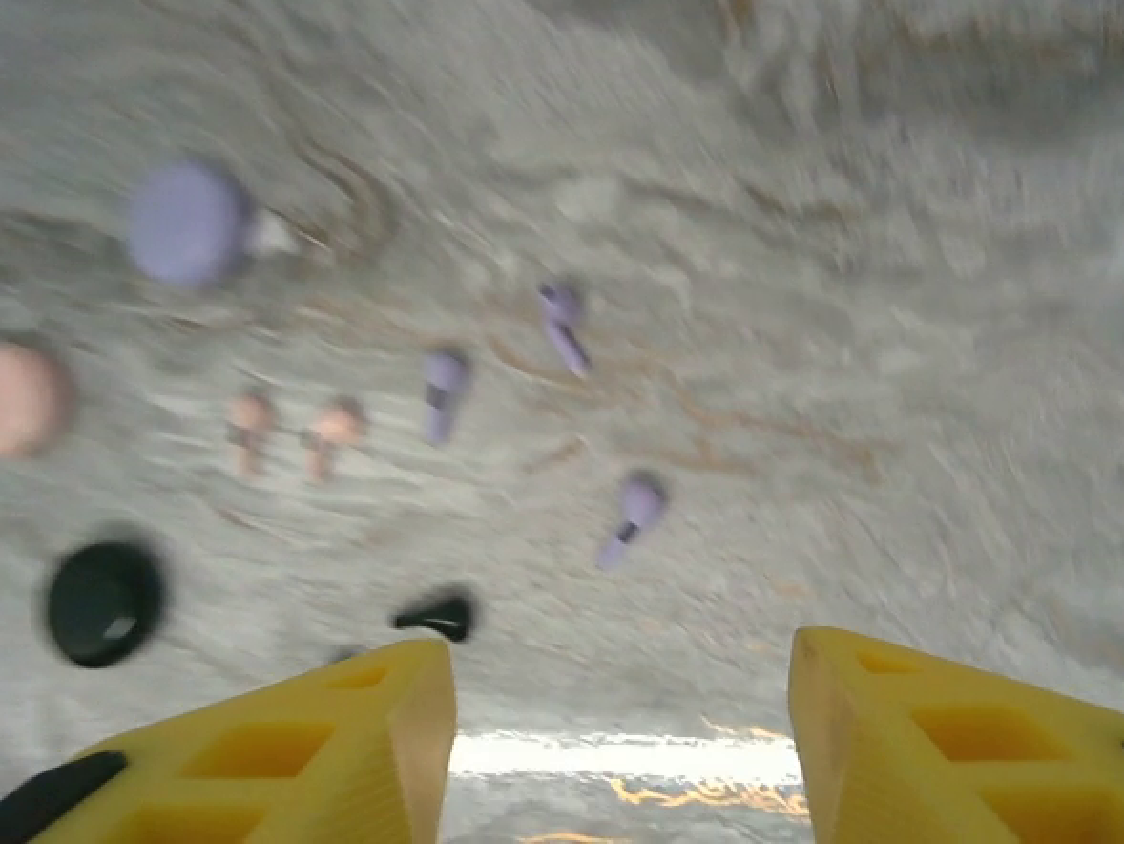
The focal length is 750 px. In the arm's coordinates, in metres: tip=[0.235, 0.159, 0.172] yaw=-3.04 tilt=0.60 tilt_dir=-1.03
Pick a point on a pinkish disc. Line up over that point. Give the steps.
Pinkish disc: at (23, 400)
Going straight down, the gripper lands at: (753, 538)
Error right in the picture ≈ -0.289 m
Error up in the picture ≈ 0.055 m
Picture right, in the arm's axes = (cos(yaw), sin(yaw)) = (cos(-3.04), sin(-3.04)) = (-0.995, -0.101)
Picture up, in the arm's axes = (-sin(yaw), cos(yaw)) = (0.101, -0.995)
Move = error right × picture right + error up × picture up = -0.289 × (-0.995, -0.101) + 0.055 × (0.101, -0.995) = (0.293, -0.026) m
New position = tip + move = (0.235, 0.159) + (0.293, -0.026) = (0.528, 0.133) m
Distance to move = √(0.293² + (-0.026)²) = 0.294 m
Lined up before the move (within 0.02 m)? 0.294 ≥ 0.02, so no
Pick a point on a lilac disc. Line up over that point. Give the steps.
Lilac disc: at (187, 222)
Going straight down, the gripper lands at: (753, 538)
Error right in the picture ≈ -0.206 m
Error up in the picture ≈ 0.120 m
Picture right, in the arm's axes = (cos(yaw), sin(yaw)) = (cos(-3.04), sin(-3.04)) = (-0.995, -0.101)
Picture up, in the arm's axes = (-sin(yaw), cos(yaw)) = (0.101, -0.995)
Move = error right × picture right + error up × picture up = -0.206 × (-0.995, -0.101) + 0.120 × (0.101, -0.995) = (0.217, -0.099) m
New position = tip + move = (0.235, 0.159) + (0.217, -0.099) = (0.452, 0.060) m
Distance to move = √(0.217² + (-0.099)²) = 0.239 m
Lined up before the move (within 0.02 m)? 0.239 ≥ 0.02, so no
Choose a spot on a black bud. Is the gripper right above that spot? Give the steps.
Black bud: at (439, 611)
Going straight down, the gripper lands at: (753, 538)
Error right in the picture ≈ -0.109 m
Error up in the picture ≈ -0.026 m
Picture right, in the arm's axes = (cos(yaw), sin(yaw)) = (cos(-3.04), sin(-3.04)) = (-0.995, -0.101)
Picture up, in the arm's axes = (-sin(yaw), cos(yaw)) = (0.101, -0.995)
Move = error right × picture right + error up × picture up = -0.109 × (-0.995, -0.101) + (-0.026) × (0.101, -0.995) = (0.106, 0.037) m
New position = tip + move = (0.235, 0.159) + (0.106, 0.037) = (0.341, 0.196) m
Distance to move = √(0.106² + 0.037²) = 0.112 m
Lined up (within 0.02 m)? 0.112 ≥ 0.02, so no
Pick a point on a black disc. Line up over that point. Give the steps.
Black disc: at (105, 600)
Going straight down, the gripper lands at: (753, 538)
Error right in the picture ≈ -0.247 m
Error up in the picture ≈ -0.025 m
Picture right, in the arm's axes = (cos(yaw), sin(yaw)) = (cos(-3.04), sin(-3.04)) = (-0.995, -0.101)
Picture up, in the arm's axes = (-sin(yaw), cos(yaw)) = (0.101, -0.995)
Move = error right × picture right + error up × picture up = -0.247 × (-0.995, -0.101) + (-0.025) × (0.101, -0.995) = (0.243, 0.050) m
New position = tip + move = (0.235, 0.159) + (0.243, 0.050) = (0.478, 0.209) m
Distance to move = √(0.243² + 0.050²) = 0.248 m
Lined up before the move (within 0.02 m)? 0.248 ≥ 0.02, so no
